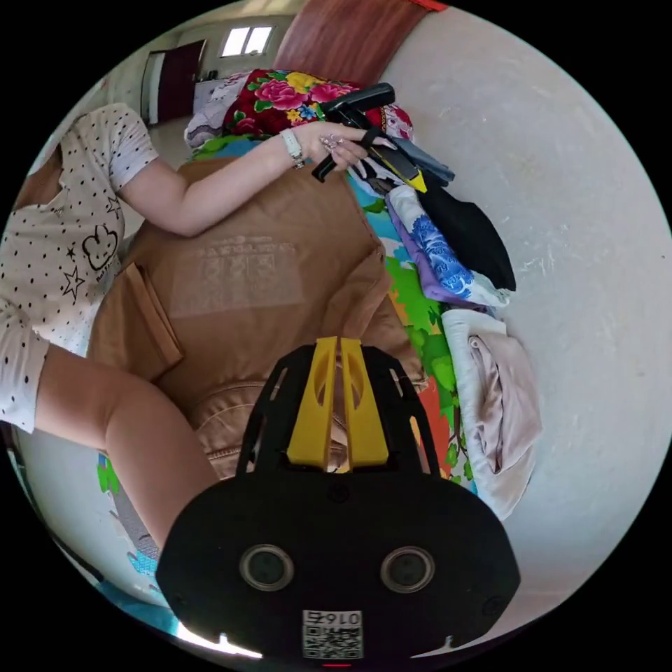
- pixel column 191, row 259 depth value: 27.1 cm
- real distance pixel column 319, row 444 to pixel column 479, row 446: 41.2 cm
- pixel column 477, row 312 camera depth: 40.6 cm
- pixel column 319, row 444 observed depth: 6.3 cm
